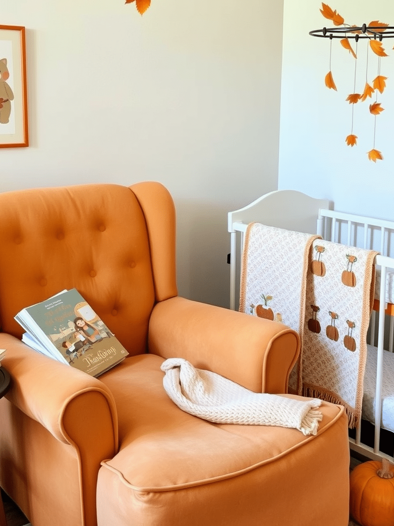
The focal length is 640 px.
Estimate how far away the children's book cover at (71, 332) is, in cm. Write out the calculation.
Edge pixels: (43, 301), (102, 373)
Real size ≈ 30.1 cm
Size in the image = √((102 - 43)² + (373 - 301)²) = 93 px
Distance = focal length · real size / size in the image = 640 · 30.1 / 93 = 207.1 cm
